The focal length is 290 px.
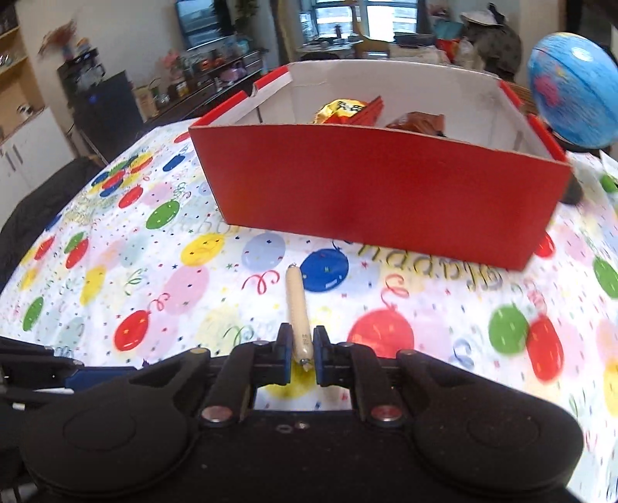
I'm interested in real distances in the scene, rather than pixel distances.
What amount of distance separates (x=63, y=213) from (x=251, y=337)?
0.469 metres

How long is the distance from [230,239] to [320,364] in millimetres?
187

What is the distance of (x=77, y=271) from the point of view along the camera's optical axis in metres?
0.270

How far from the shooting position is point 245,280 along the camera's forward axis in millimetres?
226

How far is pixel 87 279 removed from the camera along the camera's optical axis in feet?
0.845

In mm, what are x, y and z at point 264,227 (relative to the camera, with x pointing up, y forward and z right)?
(33, 260, -36)

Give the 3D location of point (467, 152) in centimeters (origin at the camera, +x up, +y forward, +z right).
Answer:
(6.2, 13.2, 9.1)

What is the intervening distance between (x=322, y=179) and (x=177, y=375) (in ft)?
0.515

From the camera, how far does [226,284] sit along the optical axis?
0.739ft

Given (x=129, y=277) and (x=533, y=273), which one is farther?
(x=129, y=277)

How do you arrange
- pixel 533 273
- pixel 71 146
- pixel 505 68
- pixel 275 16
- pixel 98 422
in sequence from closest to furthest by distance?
pixel 98 422
pixel 533 273
pixel 505 68
pixel 71 146
pixel 275 16

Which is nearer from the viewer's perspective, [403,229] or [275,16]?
[403,229]

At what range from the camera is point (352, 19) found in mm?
3039

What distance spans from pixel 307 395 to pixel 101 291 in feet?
0.756

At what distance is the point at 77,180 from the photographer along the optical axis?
1.684 feet

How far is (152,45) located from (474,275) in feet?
11.226

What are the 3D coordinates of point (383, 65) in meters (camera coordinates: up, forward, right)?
(0.238, 0.276, 0.097)

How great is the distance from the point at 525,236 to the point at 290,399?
19.3 cm

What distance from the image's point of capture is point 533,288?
0.176 meters

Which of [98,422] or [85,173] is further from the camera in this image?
[85,173]

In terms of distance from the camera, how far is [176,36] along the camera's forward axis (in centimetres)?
228.3

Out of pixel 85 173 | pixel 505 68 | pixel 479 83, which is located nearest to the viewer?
pixel 479 83

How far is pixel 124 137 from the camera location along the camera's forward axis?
184.4 centimetres
